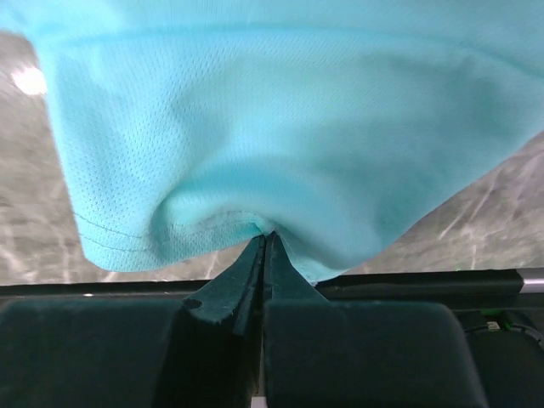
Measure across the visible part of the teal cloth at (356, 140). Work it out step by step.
True size ≈ 16.9 cm
Opposite edges: (55, 140), (527, 140)
Apparent size = 527 - 55 = 472 px
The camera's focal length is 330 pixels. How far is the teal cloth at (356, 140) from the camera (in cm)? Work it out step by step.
Distance from the camera = focal length × true size / apparent size = 330 × 16.9 / 472 = 11.8 cm
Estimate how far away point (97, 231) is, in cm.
11.4
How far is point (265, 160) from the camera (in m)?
0.13
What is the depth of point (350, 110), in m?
0.12
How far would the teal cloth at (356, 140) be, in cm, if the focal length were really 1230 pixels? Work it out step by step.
Distance from the camera = focal length × true size / apparent size = 1230 × 16.9 / 472 = 44.0 cm
